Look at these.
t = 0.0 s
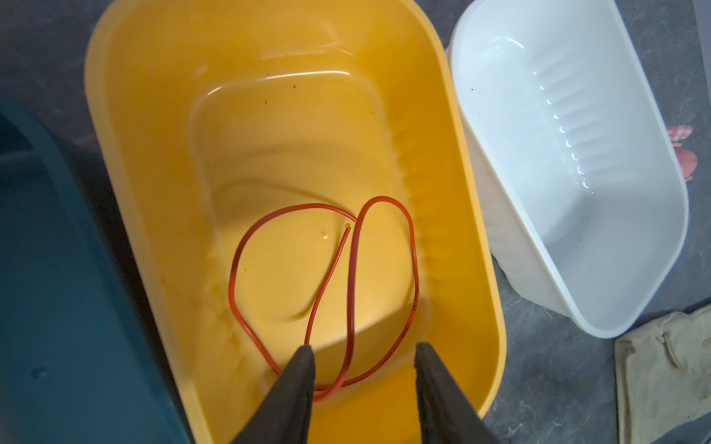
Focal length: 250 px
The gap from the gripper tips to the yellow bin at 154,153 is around 131 mm.
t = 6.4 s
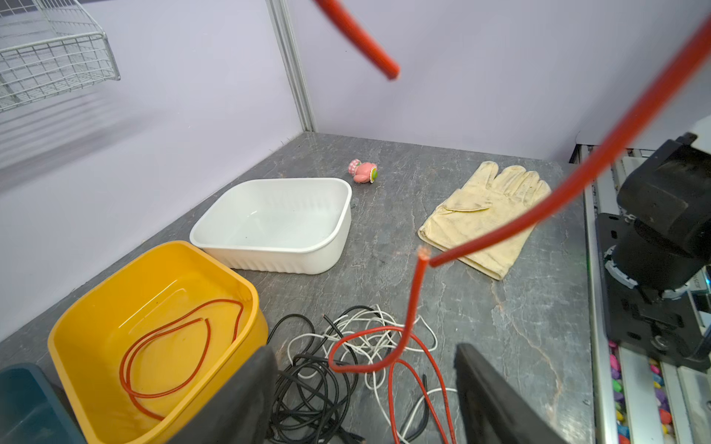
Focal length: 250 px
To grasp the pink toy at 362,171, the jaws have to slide right.
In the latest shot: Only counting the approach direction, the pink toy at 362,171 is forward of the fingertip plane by 434 mm.
